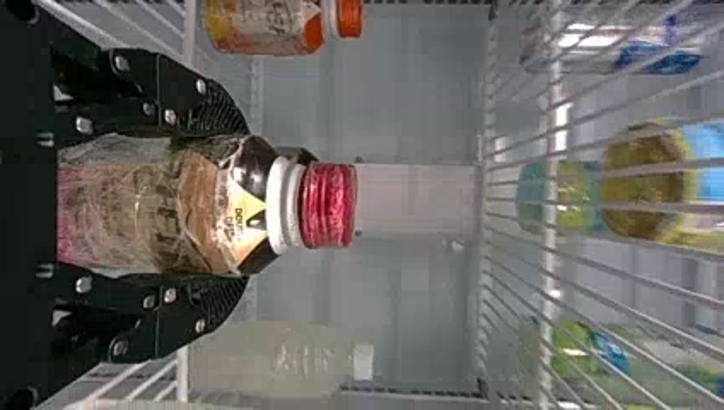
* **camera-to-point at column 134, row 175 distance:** 14.9 centimetres
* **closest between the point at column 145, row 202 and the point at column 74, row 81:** the point at column 74, row 81
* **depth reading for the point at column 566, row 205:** 23.2 centimetres
